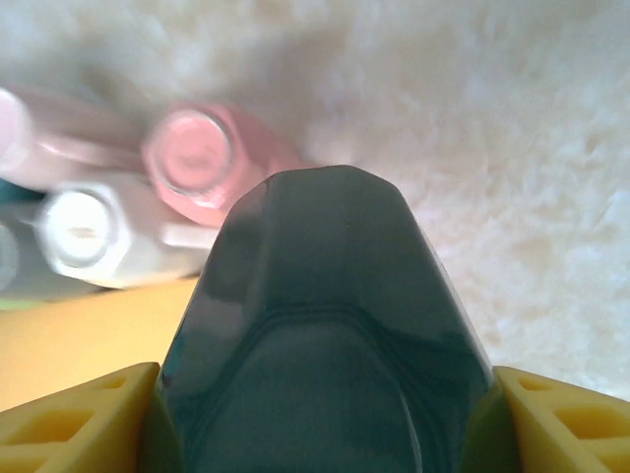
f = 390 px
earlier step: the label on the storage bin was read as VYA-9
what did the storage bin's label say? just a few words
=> VYA-9
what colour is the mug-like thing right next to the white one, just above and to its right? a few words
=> it's pink
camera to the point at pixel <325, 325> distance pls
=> 7.4cm
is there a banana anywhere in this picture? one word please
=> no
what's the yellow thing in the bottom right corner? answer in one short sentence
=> it looks like one of the gripper's fingers.
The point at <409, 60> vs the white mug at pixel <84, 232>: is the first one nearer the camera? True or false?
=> false
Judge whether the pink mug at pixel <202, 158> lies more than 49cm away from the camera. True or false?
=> false
